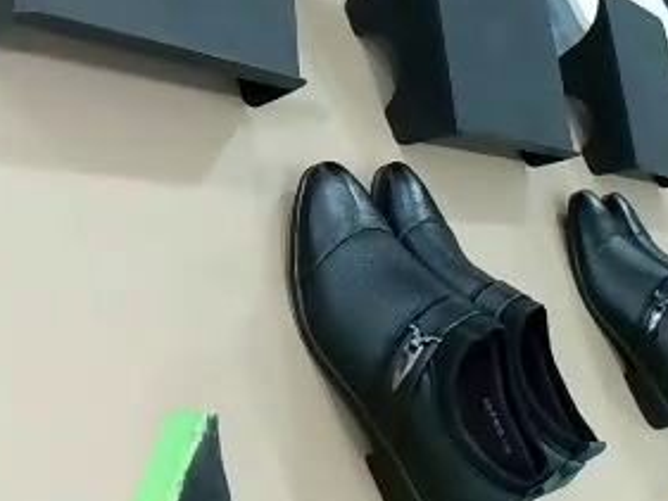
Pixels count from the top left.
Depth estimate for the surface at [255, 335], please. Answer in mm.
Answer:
533
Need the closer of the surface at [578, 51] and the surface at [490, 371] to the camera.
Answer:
surface at [490, 371]
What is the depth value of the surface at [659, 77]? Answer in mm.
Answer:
1108
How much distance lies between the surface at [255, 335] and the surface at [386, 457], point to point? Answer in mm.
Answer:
112
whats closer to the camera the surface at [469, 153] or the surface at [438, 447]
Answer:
surface at [438, 447]
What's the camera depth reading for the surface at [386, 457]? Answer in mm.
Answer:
537
